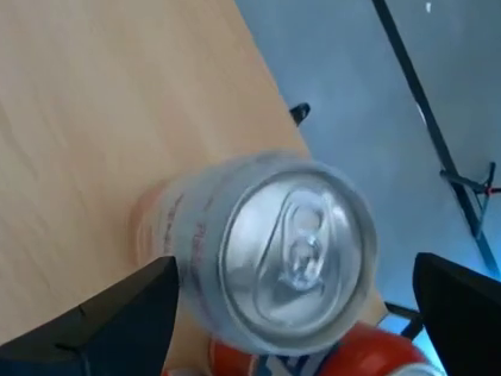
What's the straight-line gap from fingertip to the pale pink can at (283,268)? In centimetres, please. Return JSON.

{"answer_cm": 0.7}

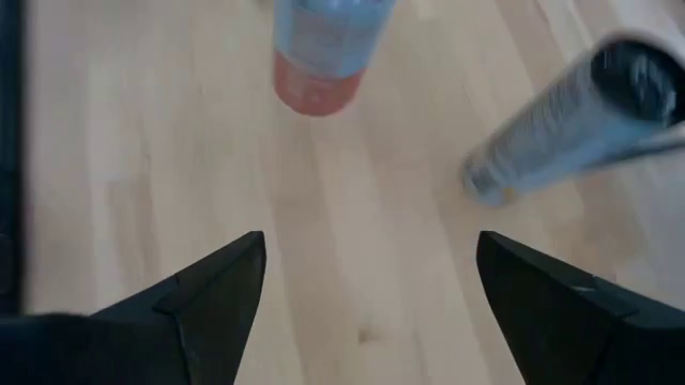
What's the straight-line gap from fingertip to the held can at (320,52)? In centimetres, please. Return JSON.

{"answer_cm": 13.1}

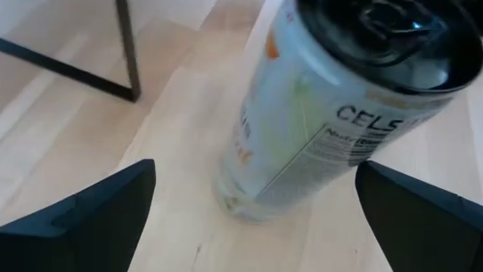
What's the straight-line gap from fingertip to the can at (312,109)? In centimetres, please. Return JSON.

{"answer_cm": 3.2}

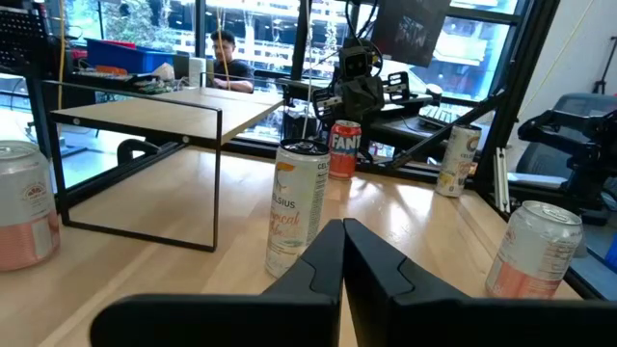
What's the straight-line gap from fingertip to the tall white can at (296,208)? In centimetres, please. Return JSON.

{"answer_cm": 21.4}

